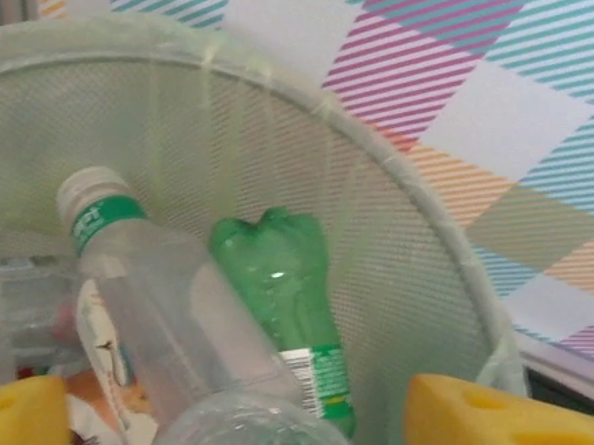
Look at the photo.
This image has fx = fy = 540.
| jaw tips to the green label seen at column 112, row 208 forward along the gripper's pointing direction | 16.6 centimeters |
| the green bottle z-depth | 25.8 centimeters |
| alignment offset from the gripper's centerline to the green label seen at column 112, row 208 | 5.8 centimeters left, 4.5 centimeters down |
